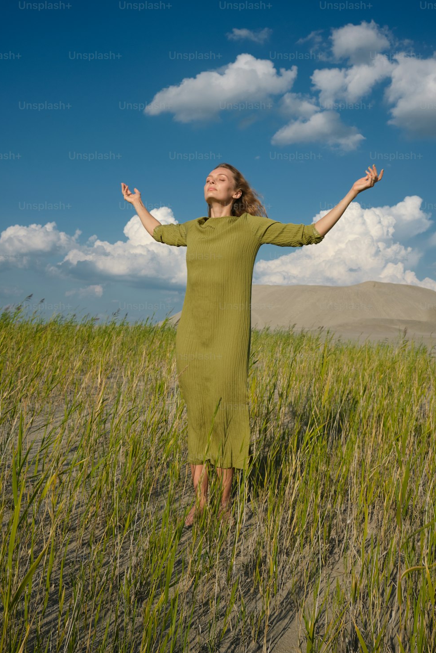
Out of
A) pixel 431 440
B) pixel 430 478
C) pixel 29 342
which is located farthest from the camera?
pixel 29 342

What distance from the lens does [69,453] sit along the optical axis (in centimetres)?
298

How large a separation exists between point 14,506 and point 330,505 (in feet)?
5.26

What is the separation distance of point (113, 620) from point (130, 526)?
580 millimetres

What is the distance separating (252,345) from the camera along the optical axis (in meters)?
6.69

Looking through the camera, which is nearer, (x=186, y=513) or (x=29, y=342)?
(x=186, y=513)

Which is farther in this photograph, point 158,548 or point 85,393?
point 85,393

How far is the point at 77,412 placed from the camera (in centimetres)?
329

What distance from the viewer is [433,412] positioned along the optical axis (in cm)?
308

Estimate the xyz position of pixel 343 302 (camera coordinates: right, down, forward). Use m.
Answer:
(6.96, -1.35, 24.37)

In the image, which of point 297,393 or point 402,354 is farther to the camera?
point 402,354

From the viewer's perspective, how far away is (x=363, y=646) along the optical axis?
1.19 m

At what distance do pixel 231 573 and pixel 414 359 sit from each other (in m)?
5.02

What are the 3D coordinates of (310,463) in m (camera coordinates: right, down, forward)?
(0.45, 0.67, 2.15)

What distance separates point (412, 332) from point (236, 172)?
15.4 meters

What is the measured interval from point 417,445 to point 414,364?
274 centimetres

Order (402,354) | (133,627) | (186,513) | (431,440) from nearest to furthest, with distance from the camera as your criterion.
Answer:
(133,627) < (186,513) < (431,440) < (402,354)

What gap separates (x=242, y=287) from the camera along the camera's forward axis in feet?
7.37

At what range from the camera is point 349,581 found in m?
1.78

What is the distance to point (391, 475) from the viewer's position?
2.36m

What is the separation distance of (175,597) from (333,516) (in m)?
1.24

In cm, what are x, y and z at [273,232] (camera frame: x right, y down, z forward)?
(28, -49, 226)

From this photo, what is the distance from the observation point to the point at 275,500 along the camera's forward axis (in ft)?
7.06
